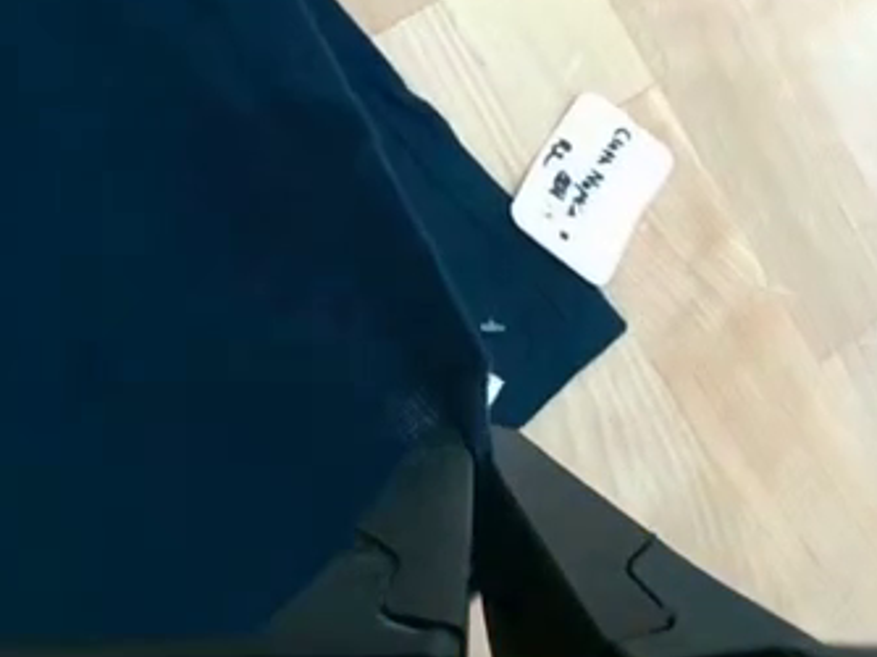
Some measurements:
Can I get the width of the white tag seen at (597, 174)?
About 33 millimeters
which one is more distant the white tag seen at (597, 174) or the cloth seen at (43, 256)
The white tag
